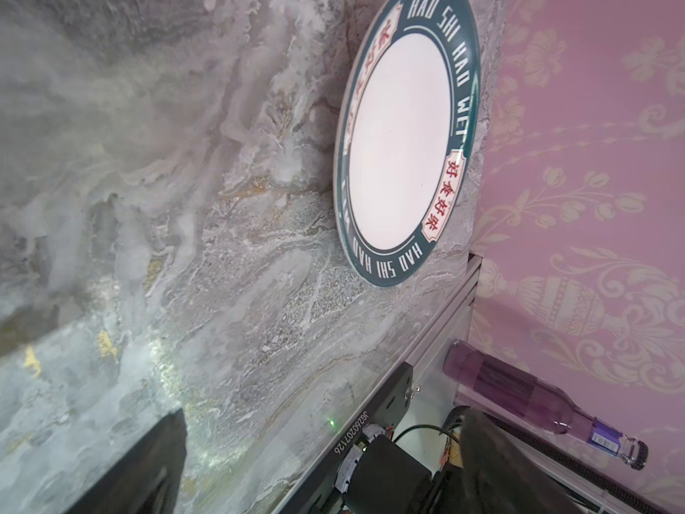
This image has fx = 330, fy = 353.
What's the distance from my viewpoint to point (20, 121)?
The depth is 8.1 cm.

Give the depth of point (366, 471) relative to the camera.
Point (366, 471) sits about 28.9 cm away.

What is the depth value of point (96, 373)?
About 11.7 cm.

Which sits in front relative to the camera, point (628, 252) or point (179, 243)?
The nearer one is point (179, 243).

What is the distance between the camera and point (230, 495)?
Maybe 20.0 cm.

